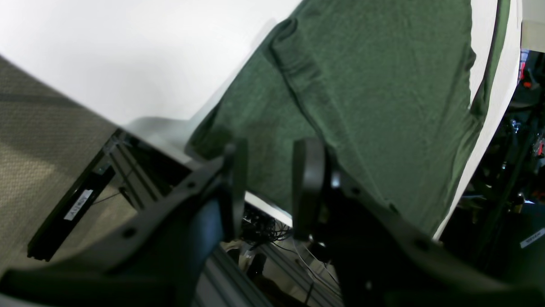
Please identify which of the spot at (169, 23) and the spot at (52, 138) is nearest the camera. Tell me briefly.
the spot at (169, 23)
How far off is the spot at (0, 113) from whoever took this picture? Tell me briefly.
59.5 cm from the camera.
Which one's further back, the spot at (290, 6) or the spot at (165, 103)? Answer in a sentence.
The spot at (290, 6) lies farther out.
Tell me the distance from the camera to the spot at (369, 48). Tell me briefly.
About 23.2 cm from the camera.
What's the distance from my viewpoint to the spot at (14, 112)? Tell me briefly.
Somewhere near 61.1 cm.
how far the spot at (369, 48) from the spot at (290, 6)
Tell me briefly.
10.4 cm
